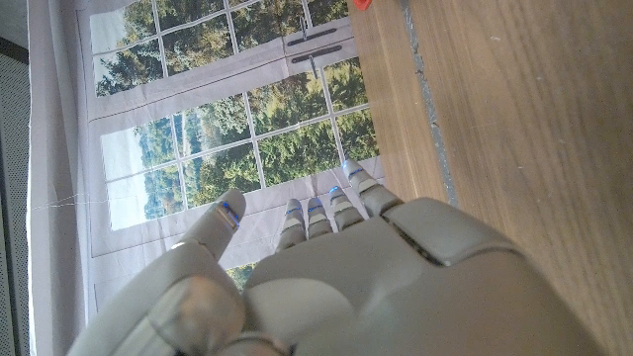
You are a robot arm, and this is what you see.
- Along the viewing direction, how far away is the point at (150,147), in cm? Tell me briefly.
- That's 57.6 centimeters.
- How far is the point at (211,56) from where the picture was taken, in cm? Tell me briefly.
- Its depth is about 58.9 centimeters.
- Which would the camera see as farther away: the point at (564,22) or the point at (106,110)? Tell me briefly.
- Farther: the point at (106,110)
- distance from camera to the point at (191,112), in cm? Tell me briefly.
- Looks like 57.7 centimeters.
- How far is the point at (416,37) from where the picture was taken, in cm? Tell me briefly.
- About 25.4 centimeters.
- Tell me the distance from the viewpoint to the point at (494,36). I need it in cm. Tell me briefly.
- 15.4 centimeters.
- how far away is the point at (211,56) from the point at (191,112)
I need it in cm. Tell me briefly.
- 14.7 centimeters or so.
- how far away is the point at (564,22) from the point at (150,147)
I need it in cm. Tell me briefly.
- 71.6 centimeters
